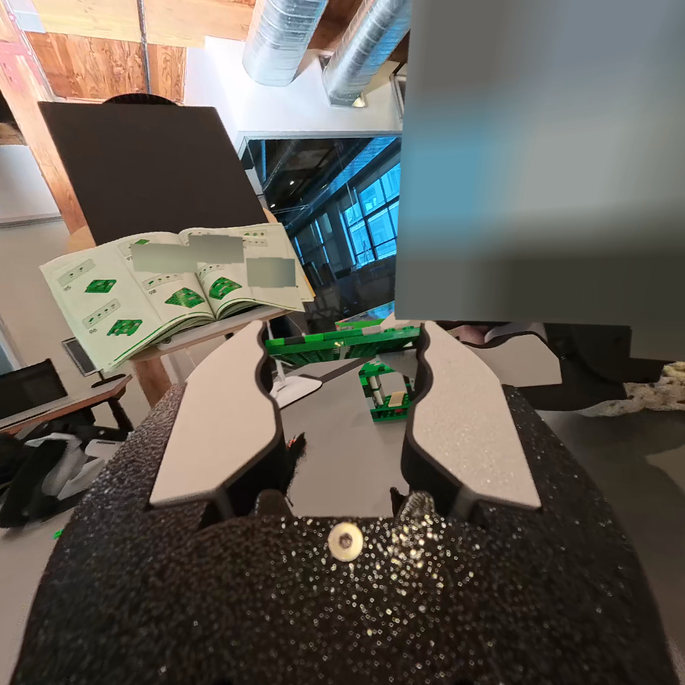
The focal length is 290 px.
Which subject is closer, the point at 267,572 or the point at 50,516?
the point at 267,572

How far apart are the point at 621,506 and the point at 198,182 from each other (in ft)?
2.28

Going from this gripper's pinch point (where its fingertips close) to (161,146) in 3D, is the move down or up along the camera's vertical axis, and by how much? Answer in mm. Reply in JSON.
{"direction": "up", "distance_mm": 353}

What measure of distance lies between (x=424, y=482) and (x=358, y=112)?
13.207 ft

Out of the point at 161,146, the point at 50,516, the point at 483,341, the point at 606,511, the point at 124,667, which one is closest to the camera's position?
the point at 124,667

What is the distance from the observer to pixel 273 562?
0.05 metres

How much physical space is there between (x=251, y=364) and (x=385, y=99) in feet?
14.28

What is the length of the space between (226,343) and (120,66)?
13.912 ft

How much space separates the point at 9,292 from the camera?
2.77 metres

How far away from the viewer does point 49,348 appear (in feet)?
9.54

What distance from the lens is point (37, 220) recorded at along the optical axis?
113.59 inches

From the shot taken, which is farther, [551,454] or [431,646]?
[551,454]

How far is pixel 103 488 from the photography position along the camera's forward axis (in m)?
0.06

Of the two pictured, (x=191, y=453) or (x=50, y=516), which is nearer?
(x=191, y=453)

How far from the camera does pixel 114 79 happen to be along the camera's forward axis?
282.7 cm

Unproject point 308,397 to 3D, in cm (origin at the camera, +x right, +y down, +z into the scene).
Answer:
(-5.9, 9.5, 49.7)

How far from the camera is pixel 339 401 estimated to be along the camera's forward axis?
0.44 metres

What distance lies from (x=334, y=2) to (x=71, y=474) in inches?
164.89

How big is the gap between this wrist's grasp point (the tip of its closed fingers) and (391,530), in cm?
10.3

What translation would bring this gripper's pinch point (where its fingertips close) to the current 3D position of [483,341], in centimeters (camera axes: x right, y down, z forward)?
(9.9, 0.9, 5.8)

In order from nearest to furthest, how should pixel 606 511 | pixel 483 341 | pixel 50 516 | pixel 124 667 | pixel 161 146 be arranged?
pixel 124 667 → pixel 606 511 → pixel 483 341 → pixel 50 516 → pixel 161 146

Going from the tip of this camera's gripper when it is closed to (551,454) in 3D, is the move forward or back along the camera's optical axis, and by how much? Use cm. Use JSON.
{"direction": "back", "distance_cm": 7.5}

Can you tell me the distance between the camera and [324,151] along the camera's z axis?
174.75 inches

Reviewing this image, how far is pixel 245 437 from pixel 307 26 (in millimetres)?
3228

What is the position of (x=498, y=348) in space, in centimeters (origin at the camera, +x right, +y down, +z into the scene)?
(8.0, 0.3, 14.7)

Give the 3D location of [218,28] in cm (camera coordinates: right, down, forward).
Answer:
(-105.6, -267.5, 244.7)

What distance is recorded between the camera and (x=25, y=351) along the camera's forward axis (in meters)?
2.82
